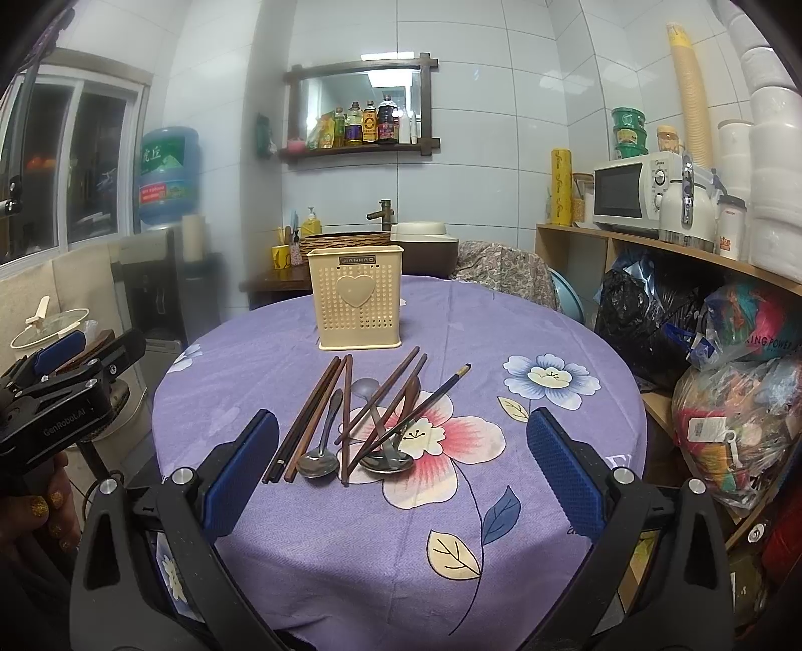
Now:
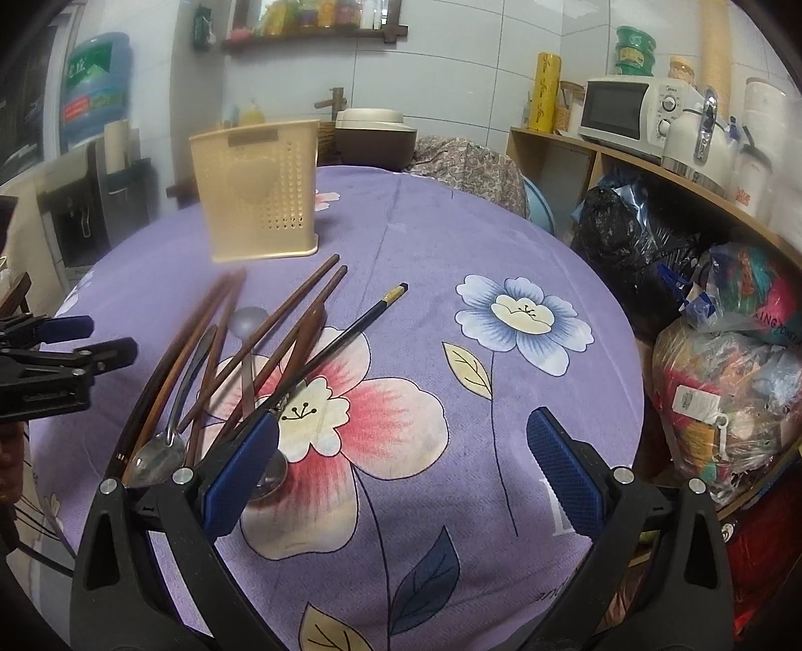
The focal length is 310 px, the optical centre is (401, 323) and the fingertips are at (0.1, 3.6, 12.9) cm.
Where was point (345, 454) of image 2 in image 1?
[445, 453]
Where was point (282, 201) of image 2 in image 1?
[377, 307]
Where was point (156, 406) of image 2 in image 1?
[305, 435]
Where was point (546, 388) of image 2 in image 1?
[566, 417]
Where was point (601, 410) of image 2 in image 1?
[607, 428]
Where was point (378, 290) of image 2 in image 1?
[451, 369]
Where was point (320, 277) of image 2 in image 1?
[409, 361]
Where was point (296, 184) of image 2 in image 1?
[388, 295]
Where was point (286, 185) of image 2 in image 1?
[380, 295]
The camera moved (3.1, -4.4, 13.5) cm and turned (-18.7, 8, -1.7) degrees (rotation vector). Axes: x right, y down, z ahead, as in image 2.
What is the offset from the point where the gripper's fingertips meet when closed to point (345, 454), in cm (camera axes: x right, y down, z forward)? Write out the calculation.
Match in image 1: (445, 453)
Lens distortion: small
Without the rotation = (445, 453) rotated by (18.7, -8, 1.7) degrees = (397, 345)
Shift in y = 345 - 454 = -109 px
Pixels from centre = 345 - 323 = 22 px
Depth = (focal length * move down - pixels from centre * move ahead) / shift = (310 * (-4.4) - 22 * 13.5) / (-109) = (-1364 - 297) / (-109) = -1661 / (-109) = 15.2 cm
Right of the camera: about -3.0 cm
Down from the camera: about 7.0 cm
From the fingertips = (right, down, depth) - fingertips = (-3.0, 7.0, 15.2) - (0.1, 3.6, 12.9) = (-3.1, 3.4, 2.3) cm
Between the fingers? no
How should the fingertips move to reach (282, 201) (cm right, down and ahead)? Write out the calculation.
Match in image 1: (377, 307)
Lens distortion: too large to triangulate
Depth: about 29.3 cm
Right of the camera: about -12.6 cm
Down from the camera: about -13.0 cm
From the fingertips = (right, down, depth) - fingertips = (-12.6, -13.0, 29.3) - (0.1, 3.6, 12.9) = (-12.7, -16.6, 16.4) cm
Between the fingers? no
